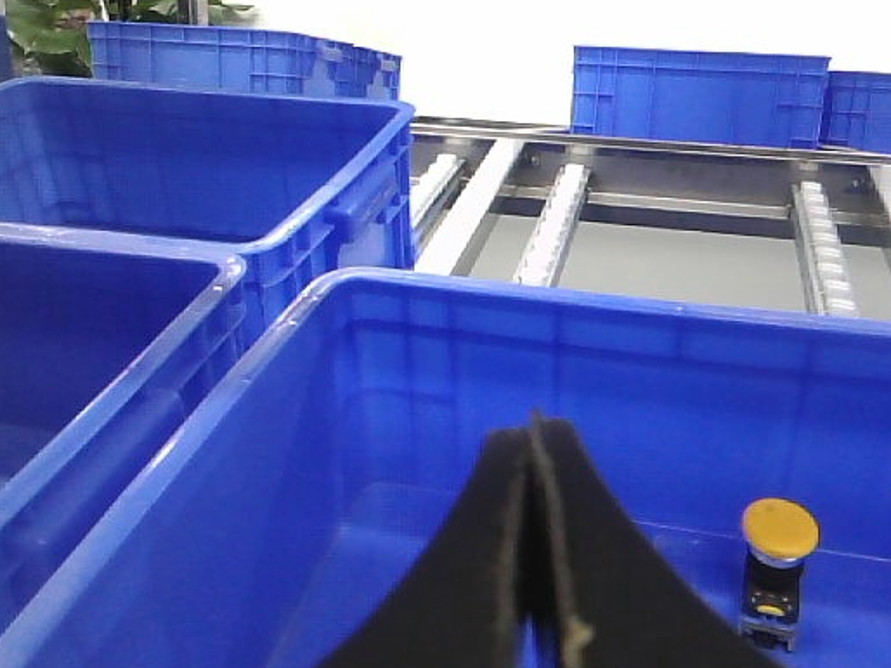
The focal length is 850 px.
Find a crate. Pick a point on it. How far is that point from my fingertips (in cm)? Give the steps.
Where the fingertips would meet: pixel (535, 490), depth ≈ 11.7 cm
Crate: pixel (663, 94), depth ≈ 145.8 cm
Forward = object depth − fingertip depth = 145.8 − 11.7 = 134.1 cm
Right of the fingertips ≈ 25.3 cm
Down from the fingertips ≈ -30.7 cm
Straight-line distance = √(forward² + right² + down²) = √(134.1² + 25.3² + (-30.7)²) = 139.9 cm
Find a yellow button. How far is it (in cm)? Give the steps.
Pixel: (779, 526)
Edge pixels: (742, 529), (819, 529)
Apparent size = 819 − 742 = 77 px
True size ≈ 3.9 cm
Distance = focal length × true size ÷ apparent size = 850 × 3.9 ÷ 77 = 43.1 cm
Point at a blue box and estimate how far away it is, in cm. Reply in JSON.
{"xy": [293, 184], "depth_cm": 86.4}
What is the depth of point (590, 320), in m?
0.485
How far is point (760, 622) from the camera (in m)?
0.460
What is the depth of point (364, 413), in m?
0.547
